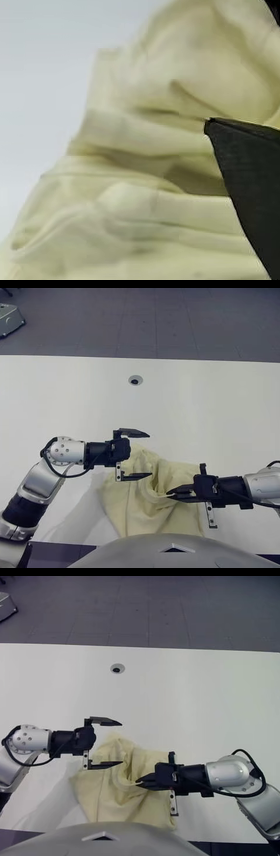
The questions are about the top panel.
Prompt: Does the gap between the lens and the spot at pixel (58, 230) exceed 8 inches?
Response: no

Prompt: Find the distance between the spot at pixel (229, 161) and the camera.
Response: 3.6 inches

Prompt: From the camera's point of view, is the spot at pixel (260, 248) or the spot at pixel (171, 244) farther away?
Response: the spot at pixel (171, 244)

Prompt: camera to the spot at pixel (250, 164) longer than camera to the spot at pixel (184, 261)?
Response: no

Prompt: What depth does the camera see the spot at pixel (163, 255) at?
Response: 5.6 inches

